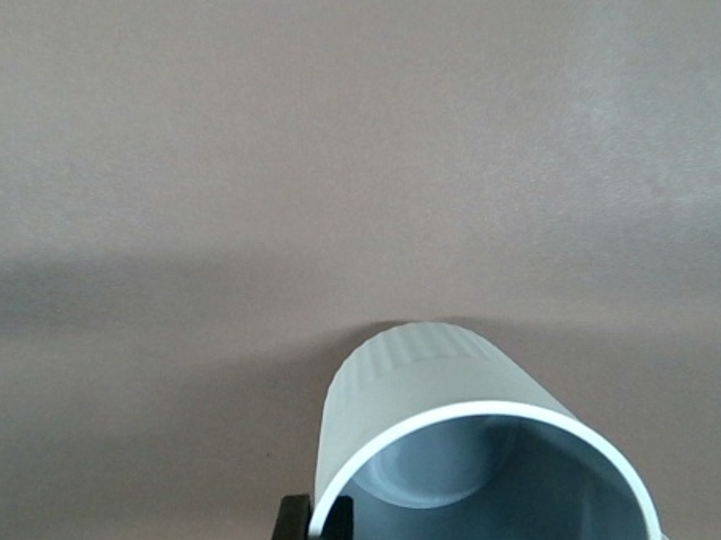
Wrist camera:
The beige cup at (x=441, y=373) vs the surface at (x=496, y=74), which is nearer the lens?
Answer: The beige cup at (x=441, y=373).
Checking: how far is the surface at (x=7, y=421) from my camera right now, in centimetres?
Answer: About 24.2 centimetres.
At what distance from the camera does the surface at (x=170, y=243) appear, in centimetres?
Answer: About 23.6 centimetres.
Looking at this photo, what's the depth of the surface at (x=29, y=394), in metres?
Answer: About 0.241 metres.
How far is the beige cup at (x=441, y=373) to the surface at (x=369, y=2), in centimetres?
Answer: About 14.9 centimetres.
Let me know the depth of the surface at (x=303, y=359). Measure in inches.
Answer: About 9.5 inches.
